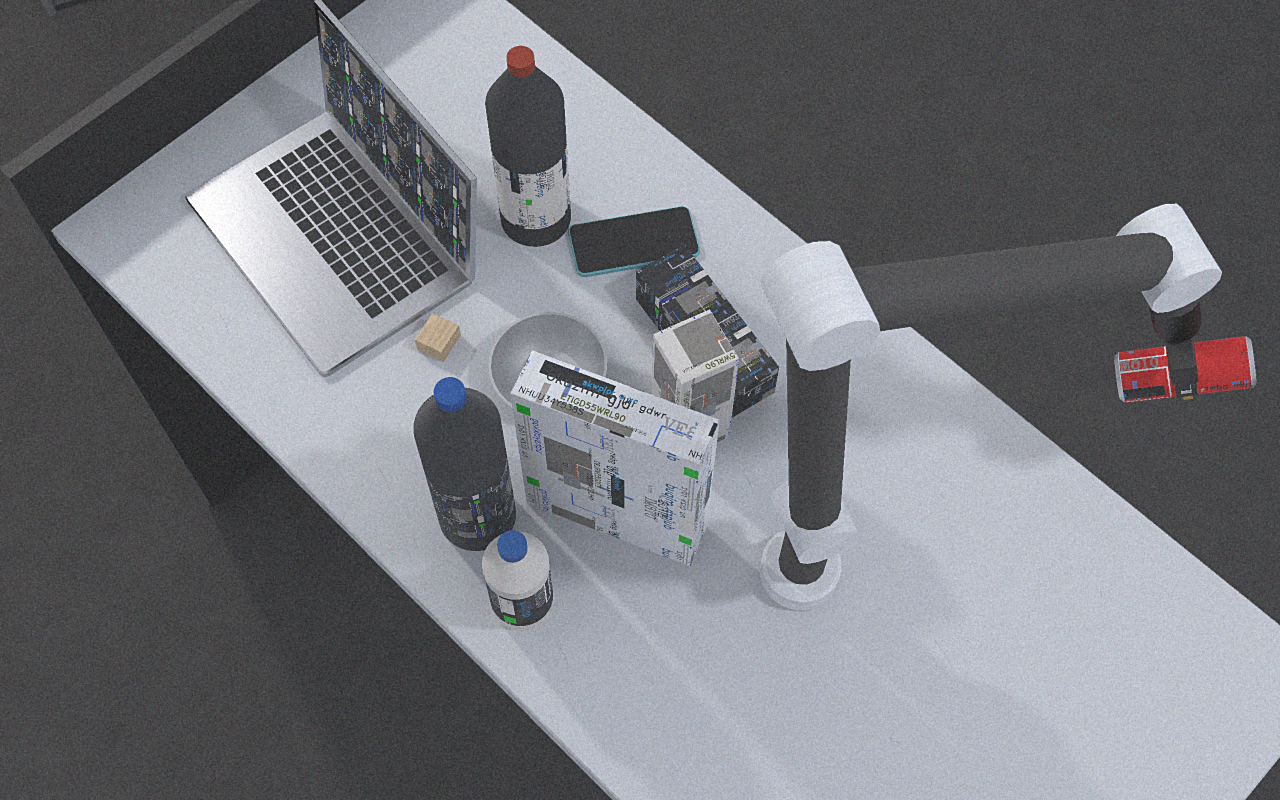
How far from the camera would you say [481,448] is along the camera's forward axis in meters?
1.557

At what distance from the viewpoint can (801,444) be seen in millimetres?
1380

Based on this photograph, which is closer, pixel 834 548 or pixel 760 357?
pixel 834 548

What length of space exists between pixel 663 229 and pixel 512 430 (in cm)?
32.4

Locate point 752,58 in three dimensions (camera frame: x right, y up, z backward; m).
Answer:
(0.226, 0.687, -3.177)

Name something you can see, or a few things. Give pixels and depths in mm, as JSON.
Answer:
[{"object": "block", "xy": [437, 337], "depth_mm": 1860}, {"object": "laptop", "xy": [348, 212], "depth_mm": 1950}]

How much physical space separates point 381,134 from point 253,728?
3.702 feet

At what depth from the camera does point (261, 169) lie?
1.978 m

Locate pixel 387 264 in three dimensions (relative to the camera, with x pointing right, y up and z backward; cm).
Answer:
(-30.7, 16.5, -191.9)

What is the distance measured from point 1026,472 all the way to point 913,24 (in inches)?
64.76

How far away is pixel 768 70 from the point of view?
10.382ft

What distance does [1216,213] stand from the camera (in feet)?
9.906

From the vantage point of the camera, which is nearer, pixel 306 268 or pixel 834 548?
pixel 834 548

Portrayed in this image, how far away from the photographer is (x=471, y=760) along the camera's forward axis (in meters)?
2.544

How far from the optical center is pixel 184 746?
2.551 meters

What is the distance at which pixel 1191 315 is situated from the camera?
1.479m

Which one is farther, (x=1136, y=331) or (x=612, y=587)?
(x=1136, y=331)

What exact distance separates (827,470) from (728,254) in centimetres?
57.1
